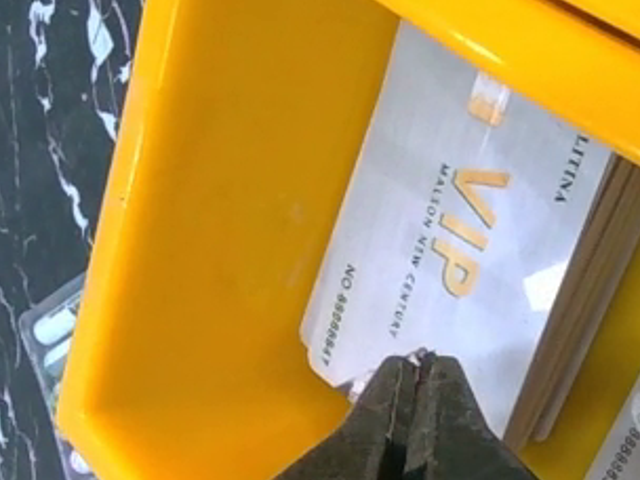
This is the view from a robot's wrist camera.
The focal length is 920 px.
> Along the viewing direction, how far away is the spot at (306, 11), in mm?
Looks like 165 mm.
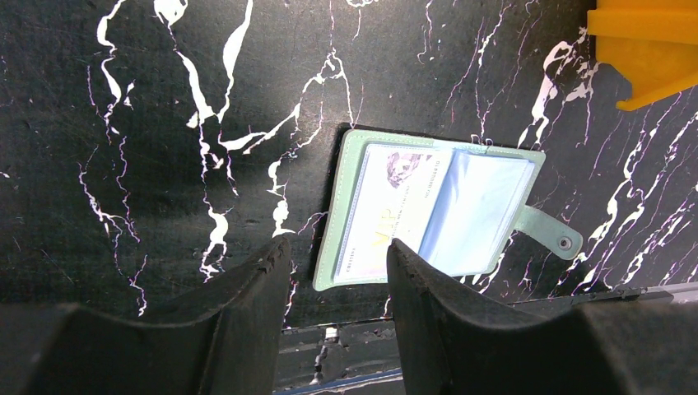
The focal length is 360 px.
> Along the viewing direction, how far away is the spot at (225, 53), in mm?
Looks like 153 mm.
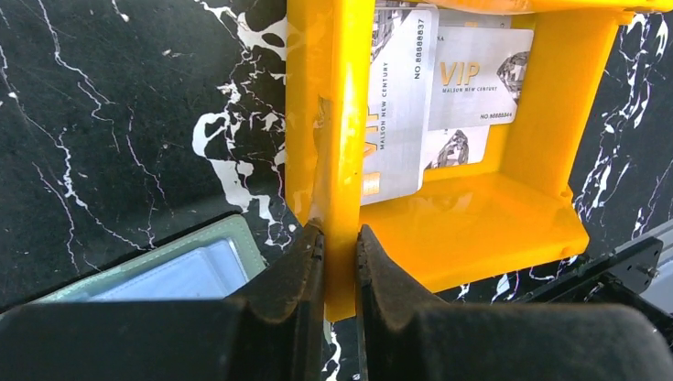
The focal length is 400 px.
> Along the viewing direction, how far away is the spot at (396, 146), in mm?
Looks like 183 mm.
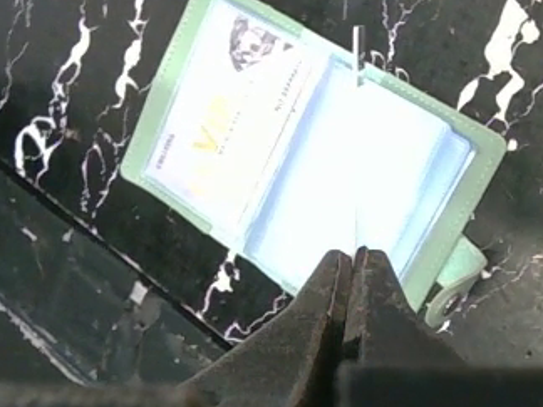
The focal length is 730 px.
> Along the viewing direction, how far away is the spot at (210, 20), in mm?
Looks like 327 mm.
